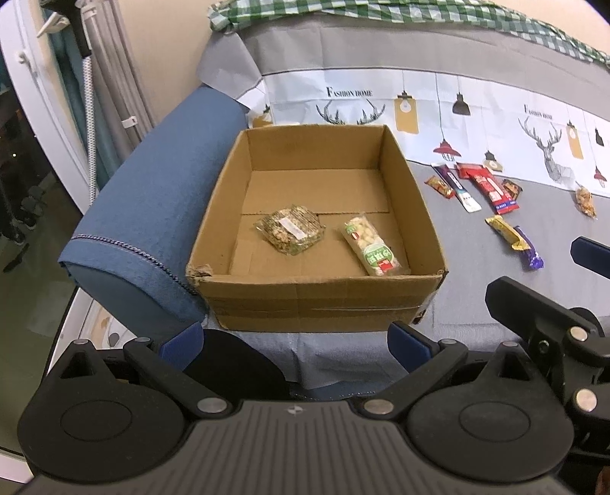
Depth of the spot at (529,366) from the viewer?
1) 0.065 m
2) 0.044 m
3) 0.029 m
1
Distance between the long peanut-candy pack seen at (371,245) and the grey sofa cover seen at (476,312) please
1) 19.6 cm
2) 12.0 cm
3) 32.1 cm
1
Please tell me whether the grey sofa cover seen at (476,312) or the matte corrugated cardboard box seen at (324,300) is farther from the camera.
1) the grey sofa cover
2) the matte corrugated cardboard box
1
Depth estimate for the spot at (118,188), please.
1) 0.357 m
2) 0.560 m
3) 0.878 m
1
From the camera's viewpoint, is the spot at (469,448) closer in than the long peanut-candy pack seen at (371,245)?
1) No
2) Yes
2
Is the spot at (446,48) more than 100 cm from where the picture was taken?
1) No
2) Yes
1
